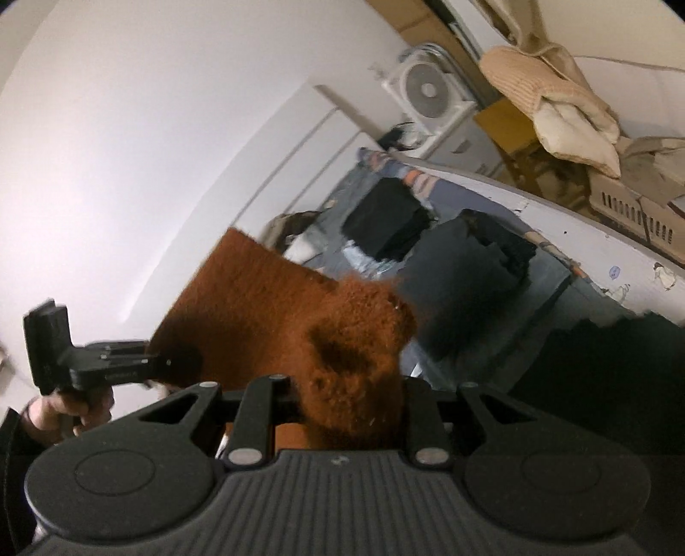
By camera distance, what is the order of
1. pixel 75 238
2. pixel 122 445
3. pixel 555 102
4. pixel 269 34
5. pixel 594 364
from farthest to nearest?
1. pixel 75 238
2. pixel 269 34
3. pixel 555 102
4. pixel 594 364
5. pixel 122 445

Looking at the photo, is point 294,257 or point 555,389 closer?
point 555,389

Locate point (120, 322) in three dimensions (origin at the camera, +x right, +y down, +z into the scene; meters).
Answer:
(-1.285, 0.203, 1.560)

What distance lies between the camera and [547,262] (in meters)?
0.470

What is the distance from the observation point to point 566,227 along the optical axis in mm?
548

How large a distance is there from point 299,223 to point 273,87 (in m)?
0.667

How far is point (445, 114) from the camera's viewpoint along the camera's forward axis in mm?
1195

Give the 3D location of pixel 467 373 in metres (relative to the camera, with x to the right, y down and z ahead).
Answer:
(0.209, 0.138, 0.478)

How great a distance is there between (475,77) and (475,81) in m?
0.019

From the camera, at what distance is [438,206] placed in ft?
2.923

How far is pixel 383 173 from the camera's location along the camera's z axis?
1.227 meters

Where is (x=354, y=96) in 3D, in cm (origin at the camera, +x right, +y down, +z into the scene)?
(7.8, -92.5, 133.8)

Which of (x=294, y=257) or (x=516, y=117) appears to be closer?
(x=516, y=117)

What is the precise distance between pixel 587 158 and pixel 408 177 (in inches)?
25.18

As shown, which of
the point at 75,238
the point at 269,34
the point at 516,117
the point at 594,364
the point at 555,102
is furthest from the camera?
the point at 75,238

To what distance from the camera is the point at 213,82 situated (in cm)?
116.6

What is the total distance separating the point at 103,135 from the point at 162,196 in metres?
0.483

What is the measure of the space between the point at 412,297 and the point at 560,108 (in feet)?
2.178

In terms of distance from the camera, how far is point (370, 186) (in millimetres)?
1258

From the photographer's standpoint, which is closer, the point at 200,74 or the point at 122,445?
the point at 122,445

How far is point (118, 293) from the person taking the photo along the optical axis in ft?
4.878

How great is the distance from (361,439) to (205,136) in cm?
153.8

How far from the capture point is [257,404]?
0.261ft
